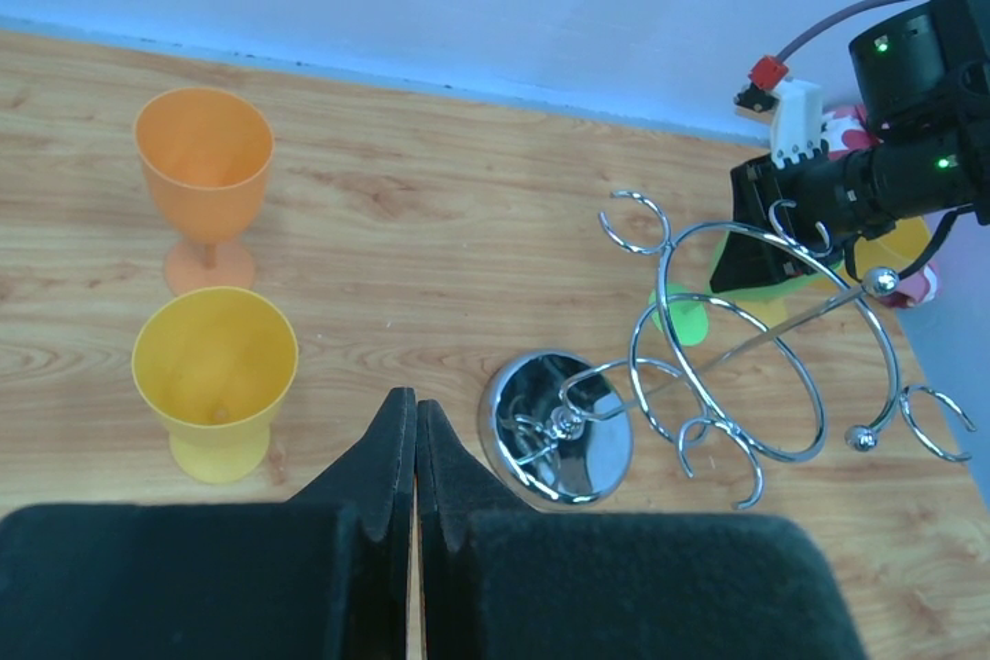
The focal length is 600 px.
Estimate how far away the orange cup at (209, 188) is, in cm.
36.8
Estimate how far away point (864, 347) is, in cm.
71.1
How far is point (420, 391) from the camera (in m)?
0.52
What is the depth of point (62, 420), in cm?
43.0
